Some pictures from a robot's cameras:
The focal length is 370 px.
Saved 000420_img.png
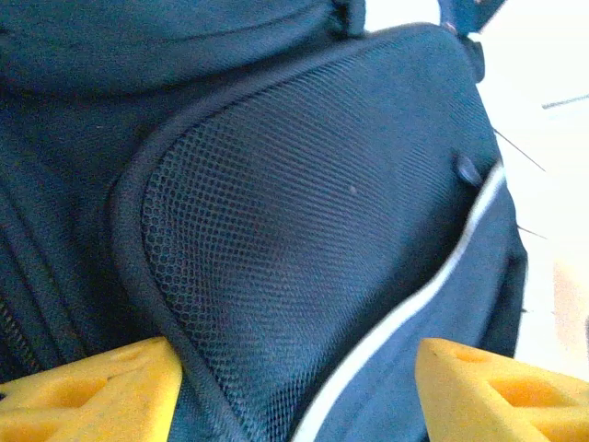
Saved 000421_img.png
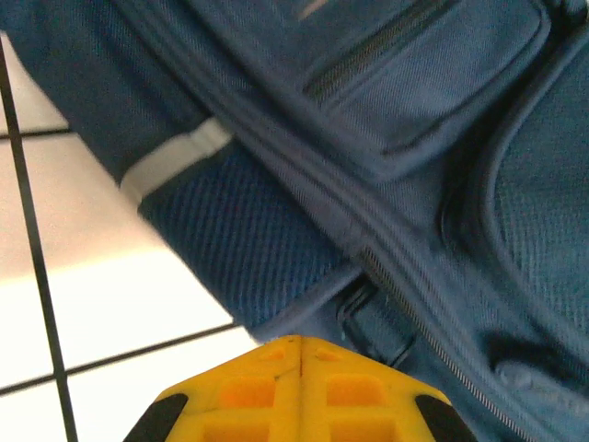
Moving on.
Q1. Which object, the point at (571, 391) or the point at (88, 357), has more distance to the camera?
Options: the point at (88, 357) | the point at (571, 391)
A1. the point at (88, 357)

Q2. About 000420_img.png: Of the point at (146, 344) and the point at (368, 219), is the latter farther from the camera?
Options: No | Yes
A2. Yes

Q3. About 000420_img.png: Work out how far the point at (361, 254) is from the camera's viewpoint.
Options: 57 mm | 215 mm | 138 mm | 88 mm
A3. 138 mm

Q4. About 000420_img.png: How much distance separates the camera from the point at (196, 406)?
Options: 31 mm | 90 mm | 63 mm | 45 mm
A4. 90 mm

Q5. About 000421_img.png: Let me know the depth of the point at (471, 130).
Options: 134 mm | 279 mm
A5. 134 mm

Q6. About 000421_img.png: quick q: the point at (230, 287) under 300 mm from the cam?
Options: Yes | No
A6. Yes

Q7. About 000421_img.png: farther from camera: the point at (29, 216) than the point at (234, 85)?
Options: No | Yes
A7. Yes

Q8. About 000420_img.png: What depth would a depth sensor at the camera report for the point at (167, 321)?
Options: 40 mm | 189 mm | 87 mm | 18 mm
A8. 87 mm

